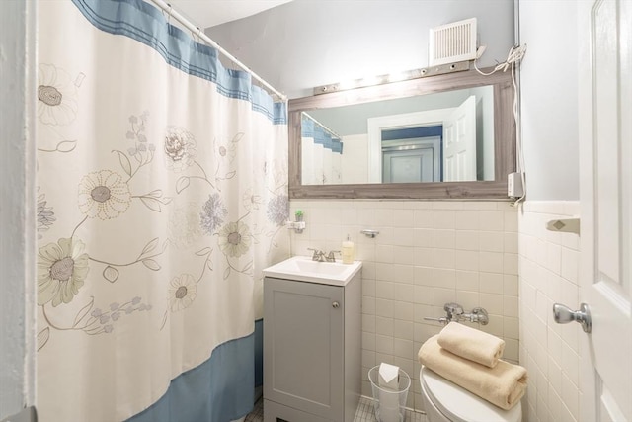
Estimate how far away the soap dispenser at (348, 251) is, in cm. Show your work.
Edge pixels: (347, 235), (347, 264)
Real span ≈ 17.6 cm
Span in the image = 264 - 235 = 29 px
Focal length ≈ 260 px
Distance from the camera = focal length · real span / span in the image = 260 · 17.6 / 29 = 157.8 cm
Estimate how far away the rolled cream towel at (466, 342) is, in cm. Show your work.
Edge pixels: (439, 333), (502, 355)
Real span ≈ 27.1 cm
Span in the image = √((502 - 439)² + (355 - 333)²) = 67 px
Distance from the camera = focal length · real span / span in the image = 260 · 27.1 / 67 = 105.2 cm
